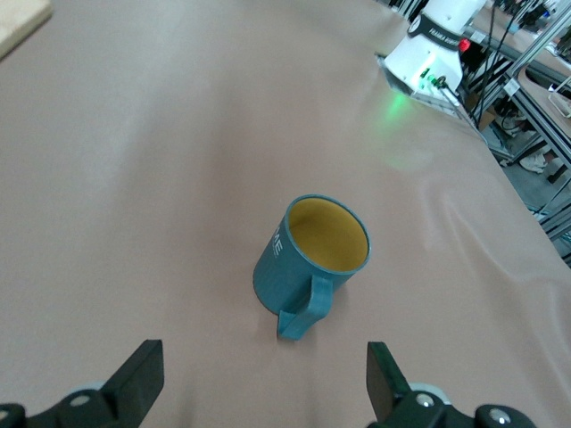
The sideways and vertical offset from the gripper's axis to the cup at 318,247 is 3.8 cm to the right and 2.0 cm up.
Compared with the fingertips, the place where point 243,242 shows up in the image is higher.
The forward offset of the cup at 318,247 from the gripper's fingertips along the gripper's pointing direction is 16.4 cm.
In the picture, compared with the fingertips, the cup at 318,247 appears higher.
